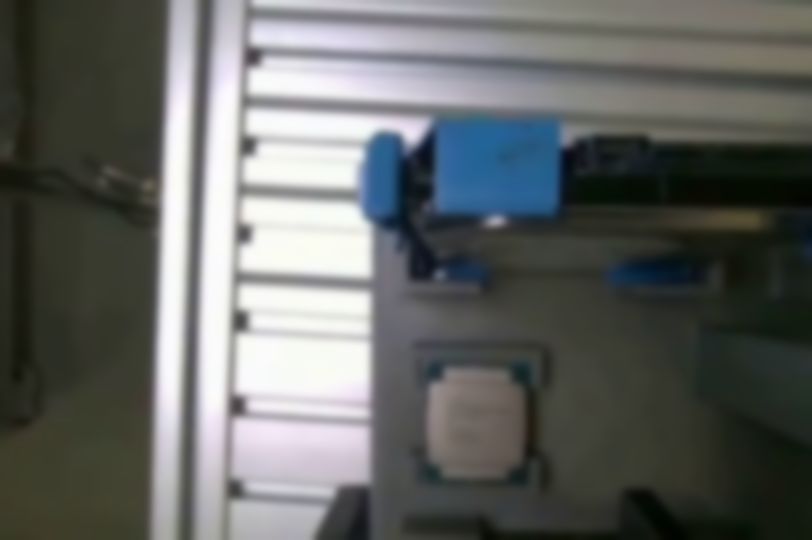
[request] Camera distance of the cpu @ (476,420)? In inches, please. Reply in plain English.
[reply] The estimated depth of the cpu @ (476,420) from the camera is 11.0 in.
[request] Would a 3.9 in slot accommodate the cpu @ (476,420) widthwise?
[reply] yep
